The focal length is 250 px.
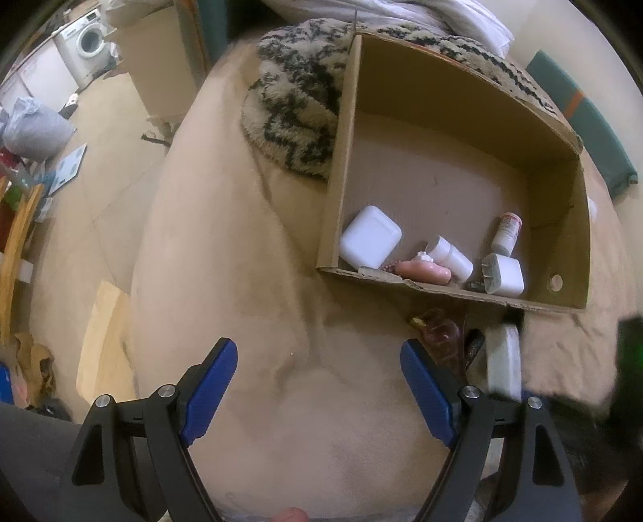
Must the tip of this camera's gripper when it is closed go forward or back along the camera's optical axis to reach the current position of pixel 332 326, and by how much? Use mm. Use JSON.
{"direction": "forward", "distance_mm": 68}

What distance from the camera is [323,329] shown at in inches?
7.77

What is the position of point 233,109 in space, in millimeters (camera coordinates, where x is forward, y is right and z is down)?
(256, -111, -213)

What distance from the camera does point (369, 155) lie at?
22.4 cm

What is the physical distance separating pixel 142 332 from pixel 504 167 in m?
0.45

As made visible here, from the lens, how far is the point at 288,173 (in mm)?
233

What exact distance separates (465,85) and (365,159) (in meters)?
0.13

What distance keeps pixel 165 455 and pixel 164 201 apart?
25.1 centimetres

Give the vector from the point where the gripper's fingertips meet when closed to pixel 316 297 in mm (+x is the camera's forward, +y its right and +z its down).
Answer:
(73, -2, -15)

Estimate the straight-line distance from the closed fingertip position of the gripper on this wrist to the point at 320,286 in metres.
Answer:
0.08

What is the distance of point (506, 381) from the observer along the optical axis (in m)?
0.13

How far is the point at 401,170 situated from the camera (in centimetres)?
22.6

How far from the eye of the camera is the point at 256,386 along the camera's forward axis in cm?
18.0

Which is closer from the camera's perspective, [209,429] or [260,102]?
[209,429]

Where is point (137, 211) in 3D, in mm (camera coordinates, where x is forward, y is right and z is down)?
(706, -661, -225)

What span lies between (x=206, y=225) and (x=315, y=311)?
127 millimetres

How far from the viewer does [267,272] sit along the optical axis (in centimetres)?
20.5

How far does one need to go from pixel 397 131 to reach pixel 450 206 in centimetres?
9.8

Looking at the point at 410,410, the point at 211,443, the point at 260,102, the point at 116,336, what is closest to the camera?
the point at 211,443

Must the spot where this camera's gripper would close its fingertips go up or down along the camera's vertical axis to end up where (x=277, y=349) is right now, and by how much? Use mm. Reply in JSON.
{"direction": "down", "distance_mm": 26}

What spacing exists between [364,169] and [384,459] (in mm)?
274

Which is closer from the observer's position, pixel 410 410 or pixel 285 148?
pixel 410 410

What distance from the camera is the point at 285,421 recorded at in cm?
17.5

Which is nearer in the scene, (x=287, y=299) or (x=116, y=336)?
(x=287, y=299)

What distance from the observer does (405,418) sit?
0.18m

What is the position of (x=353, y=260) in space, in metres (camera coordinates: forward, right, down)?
(0.204, 0.028, -0.010)

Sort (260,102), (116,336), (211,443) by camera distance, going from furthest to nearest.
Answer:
(116,336), (260,102), (211,443)
